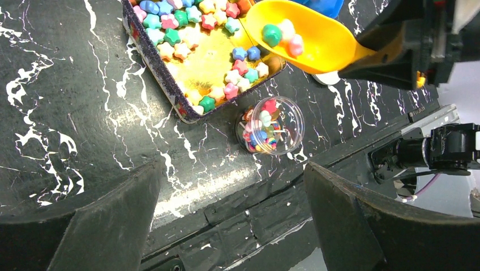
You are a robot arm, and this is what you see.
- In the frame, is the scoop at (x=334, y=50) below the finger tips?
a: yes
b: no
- b: no
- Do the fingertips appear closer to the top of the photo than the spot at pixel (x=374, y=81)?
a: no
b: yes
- a: no
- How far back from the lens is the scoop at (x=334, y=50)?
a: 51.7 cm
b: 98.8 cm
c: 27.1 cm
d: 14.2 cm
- c: 27.1 cm
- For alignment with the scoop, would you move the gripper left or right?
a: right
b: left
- a: right
